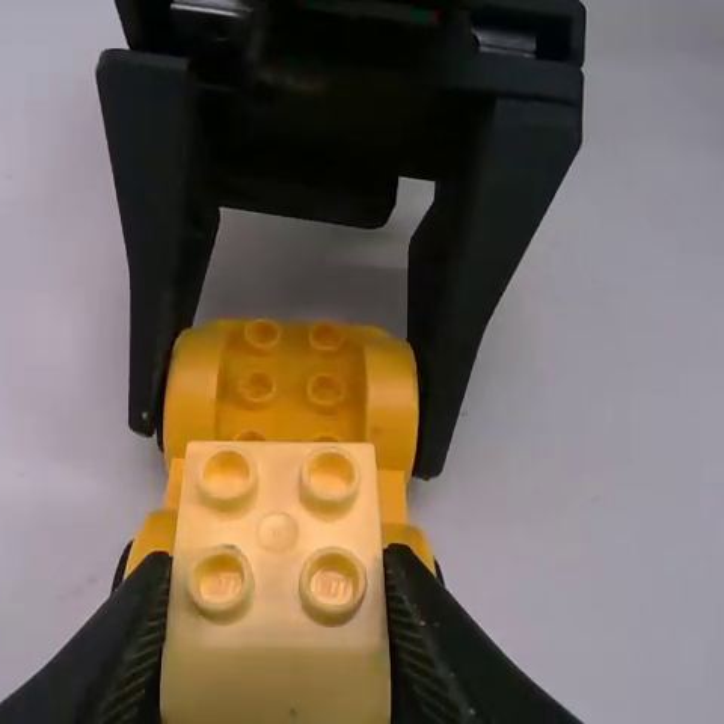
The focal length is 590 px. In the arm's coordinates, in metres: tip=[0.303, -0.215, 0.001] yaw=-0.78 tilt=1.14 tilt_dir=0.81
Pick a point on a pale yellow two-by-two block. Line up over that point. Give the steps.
Pale yellow two-by-two block: at (276, 681)
Where the gripper would land: (281, 581)
Error right in the image ≈ -0.001 m
Error up in the image ≈ -0.016 m
Image right, in the arm's axes = (cos(yaw), sin(yaw)) = (cos(-0.78), sin(-0.78)) = (0.711, -0.703)
Image up, in the arm's axes = (-sin(yaw), cos(yaw)) = (0.703, 0.711)
Move = error right × image right + error up × image up = -0.001 × (0.711, -0.703) + (-0.016) × (0.703, 0.711) = (-0.012, -0.011) m
Goal = tip + move = (0.303, -0.215) + (-0.012, -0.011) = (0.291, -0.226) m
Length of the move = √((-0.012)² + (-0.011)²) = 0.016 m
Lined up to begin with (within 0.02 m)? 0.016 < 0.02, so yes
